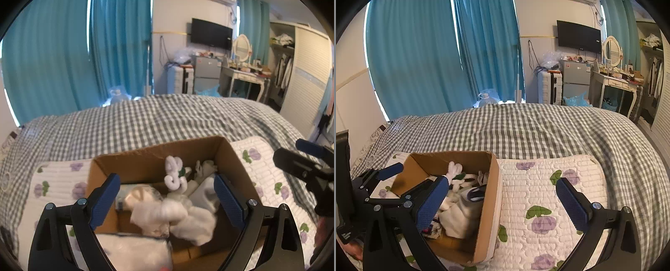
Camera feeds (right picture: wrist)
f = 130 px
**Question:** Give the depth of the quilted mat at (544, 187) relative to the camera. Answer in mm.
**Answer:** Somewhere near 261mm.

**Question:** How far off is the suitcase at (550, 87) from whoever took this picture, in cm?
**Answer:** 145cm, roughly.

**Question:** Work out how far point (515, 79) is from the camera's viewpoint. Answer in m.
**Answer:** Roughly 1.91m.

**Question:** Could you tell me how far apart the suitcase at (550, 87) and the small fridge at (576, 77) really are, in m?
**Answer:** It's about 0.38m.

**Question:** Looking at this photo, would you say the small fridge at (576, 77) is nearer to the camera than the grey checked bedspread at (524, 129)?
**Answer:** no

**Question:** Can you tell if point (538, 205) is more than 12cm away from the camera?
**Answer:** yes

